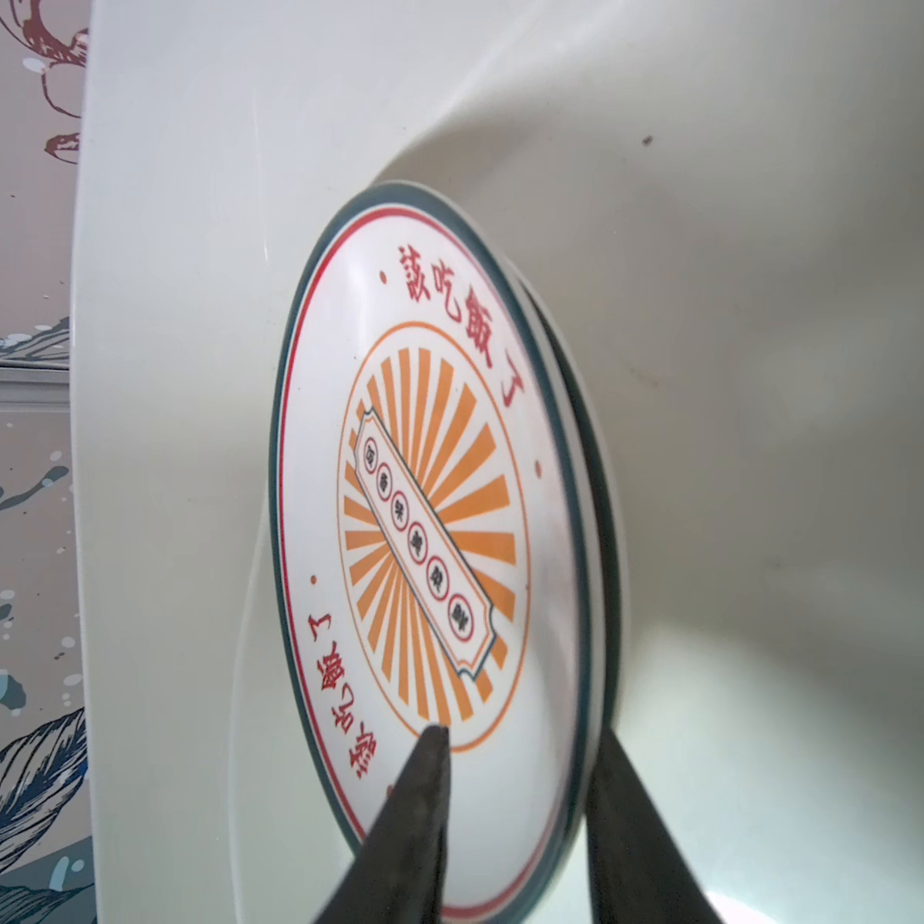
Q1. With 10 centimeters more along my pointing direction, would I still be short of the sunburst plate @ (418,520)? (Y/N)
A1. N.

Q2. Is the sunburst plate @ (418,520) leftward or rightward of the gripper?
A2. Left!

